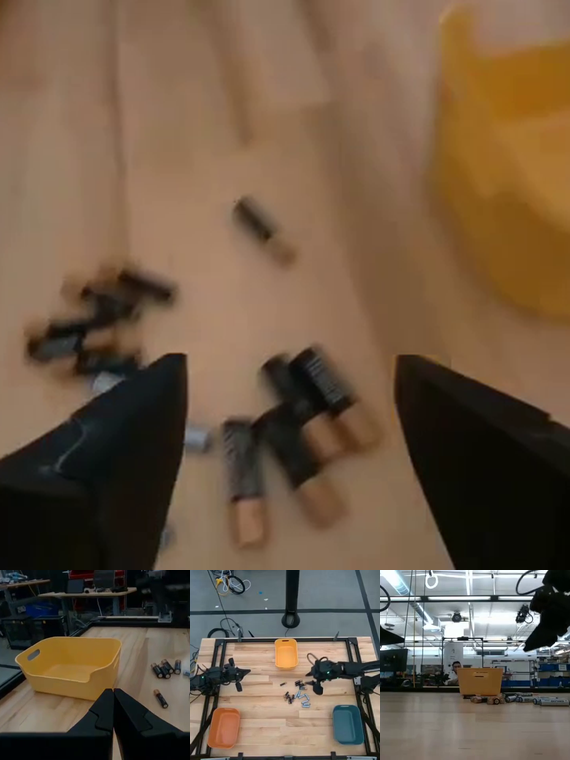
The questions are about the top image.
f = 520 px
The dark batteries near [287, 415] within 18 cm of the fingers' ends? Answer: yes
